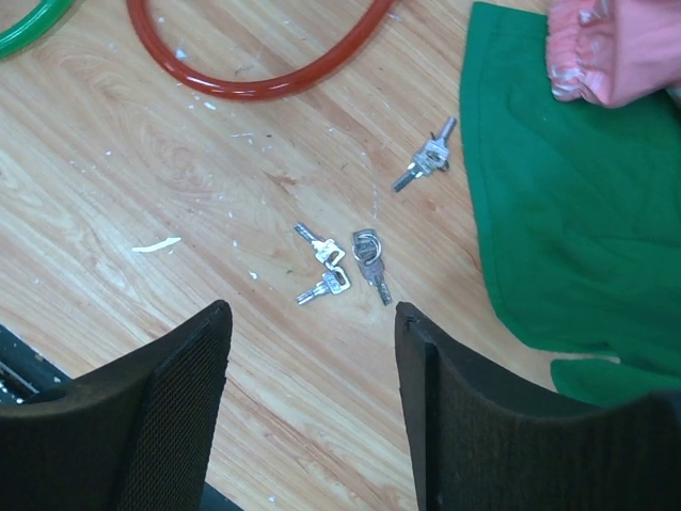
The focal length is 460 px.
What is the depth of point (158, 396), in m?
0.086
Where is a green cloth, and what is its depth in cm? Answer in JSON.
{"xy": [633, 232], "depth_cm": 35.1}
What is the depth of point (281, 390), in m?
0.335
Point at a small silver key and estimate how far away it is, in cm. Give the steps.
Position in the image: (334, 285)
Endpoints: (297, 300), (346, 275)
Size in the image = sqrt((346 - 297)^2 + (300 - 275)^2) = 55 px
Actual size: about 4.0 cm
Depth = focal length * actual size / size in the image = 460 * 4.0 / 55 = 33.5 cm
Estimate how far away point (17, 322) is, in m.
0.318
